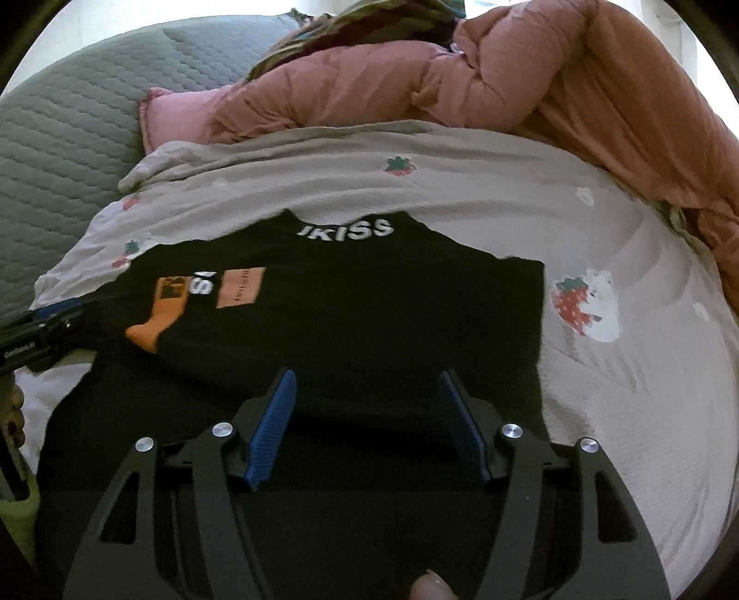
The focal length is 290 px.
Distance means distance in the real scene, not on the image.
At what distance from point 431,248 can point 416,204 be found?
0.249 ft

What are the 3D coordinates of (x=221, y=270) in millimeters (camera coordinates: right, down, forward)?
(-143, -33, 253)

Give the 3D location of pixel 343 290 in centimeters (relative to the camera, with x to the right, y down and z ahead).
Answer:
(-1.9, -1.0, 22.1)

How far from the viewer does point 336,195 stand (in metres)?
0.322

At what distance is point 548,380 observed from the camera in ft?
0.549

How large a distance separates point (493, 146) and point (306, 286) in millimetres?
378

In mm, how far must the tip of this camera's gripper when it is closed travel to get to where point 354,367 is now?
44

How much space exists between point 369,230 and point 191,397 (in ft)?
0.696

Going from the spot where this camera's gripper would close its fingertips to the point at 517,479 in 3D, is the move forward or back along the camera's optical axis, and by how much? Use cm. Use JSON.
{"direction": "back", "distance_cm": 7.6}

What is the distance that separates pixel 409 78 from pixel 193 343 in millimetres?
499

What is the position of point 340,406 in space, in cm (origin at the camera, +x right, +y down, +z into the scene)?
(-1.5, 5.7, 15.1)

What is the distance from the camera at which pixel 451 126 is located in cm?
39.4

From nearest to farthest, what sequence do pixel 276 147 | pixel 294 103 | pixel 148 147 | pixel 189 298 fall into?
pixel 189 298 < pixel 294 103 < pixel 276 147 < pixel 148 147

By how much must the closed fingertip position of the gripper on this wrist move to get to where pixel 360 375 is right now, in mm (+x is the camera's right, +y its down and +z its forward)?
(-5, 7, 39)

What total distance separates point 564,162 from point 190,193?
25.63 inches

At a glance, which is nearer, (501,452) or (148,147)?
(501,452)

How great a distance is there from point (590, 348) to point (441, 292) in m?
0.139

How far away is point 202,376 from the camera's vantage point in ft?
0.547

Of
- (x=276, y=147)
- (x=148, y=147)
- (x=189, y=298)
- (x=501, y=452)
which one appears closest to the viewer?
(x=501, y=452)

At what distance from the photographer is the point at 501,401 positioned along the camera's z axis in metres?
0.150

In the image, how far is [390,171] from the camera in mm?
364

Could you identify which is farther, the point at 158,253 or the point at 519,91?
the point at 519,91

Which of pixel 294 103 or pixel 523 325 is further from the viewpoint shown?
pixel 294 103

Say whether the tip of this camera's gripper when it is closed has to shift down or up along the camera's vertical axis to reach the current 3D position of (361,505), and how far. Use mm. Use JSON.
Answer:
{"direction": "down", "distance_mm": 65}

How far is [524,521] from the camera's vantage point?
41 mm

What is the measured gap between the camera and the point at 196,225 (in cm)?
33.6

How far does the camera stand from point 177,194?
42.2 centimetres
